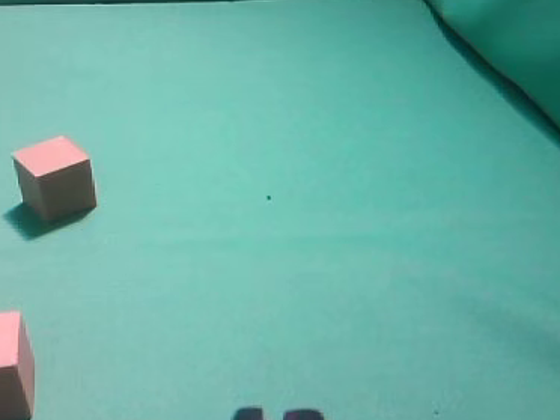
From where this photo was taken, how far away is pixel 309,210, in meters? Digits only.
0.410

From pixel 350,203, how far is pixel 199,282, in meters? Digits only.
0.104

Find the distance between pixel 66,154 and pixel 199,334. (Unit: meters) Digits only.
0.135

Let me know the depth of pixel 331,30. (Unit: meters) Digits only.
0.626

